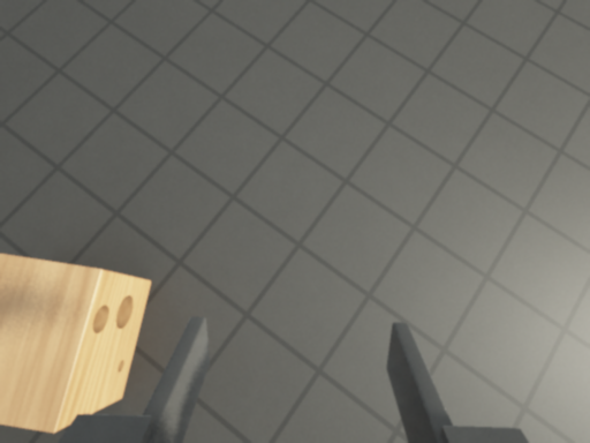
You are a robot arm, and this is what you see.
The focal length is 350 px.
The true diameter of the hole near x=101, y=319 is 1.5 cm.
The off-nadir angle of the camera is 15°.
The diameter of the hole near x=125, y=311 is 2.0 cm.
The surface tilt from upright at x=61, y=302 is 90°.
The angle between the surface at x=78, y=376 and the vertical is 0°.
